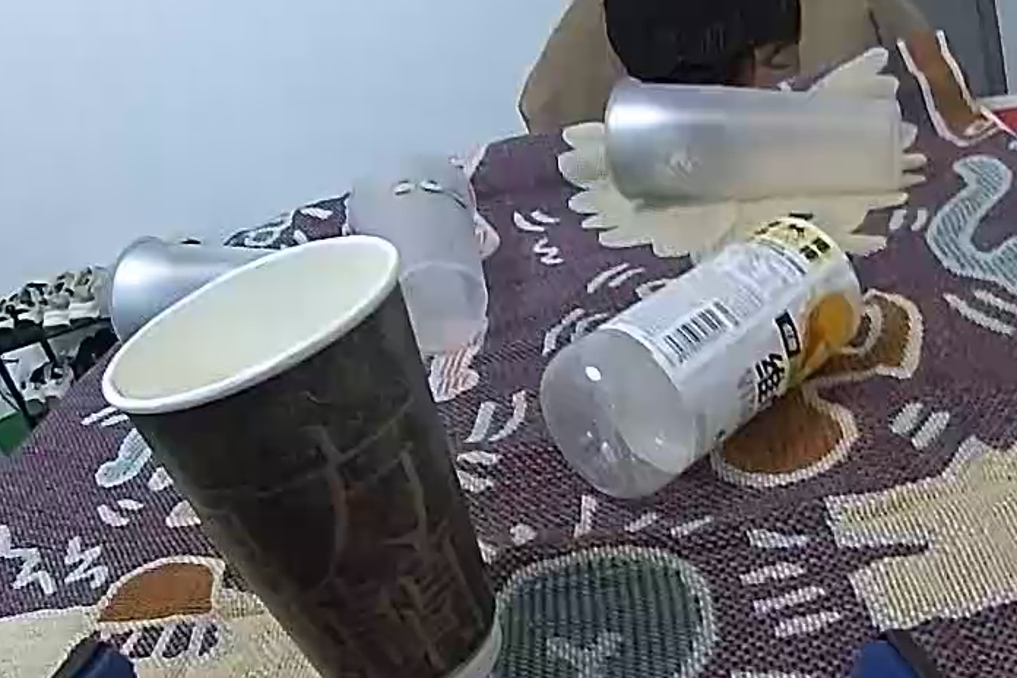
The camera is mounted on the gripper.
In terms of distance from the camera, is the large bottle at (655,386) closer or farther than the dark patterned cup at (282,399)? Answer: farther
Would moving the dark patterned cup at (282,399) left or right bring it to the horizontal centre of the image? Answer: right
Does the large bottle span more than 1.4in in width? Answer: yes
Which way across the photo must the large bottle be dragged so that it reaches the dark patterned cup at (282,399)? Answer right or left. Answer: left
